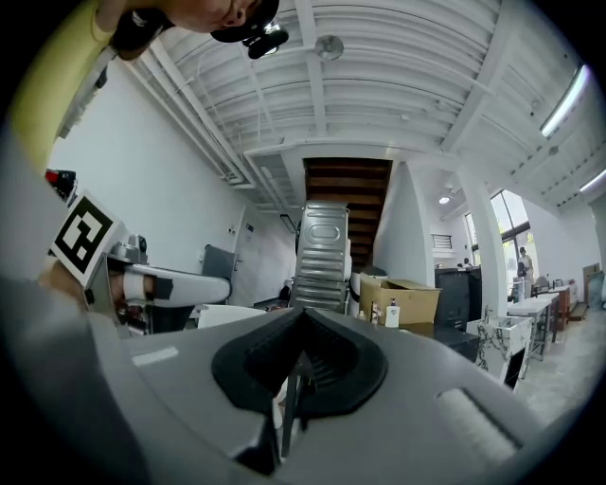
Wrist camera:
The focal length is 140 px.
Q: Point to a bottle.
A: (393, 314)
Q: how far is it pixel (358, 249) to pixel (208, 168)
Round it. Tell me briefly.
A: Best guess: 10 ft.
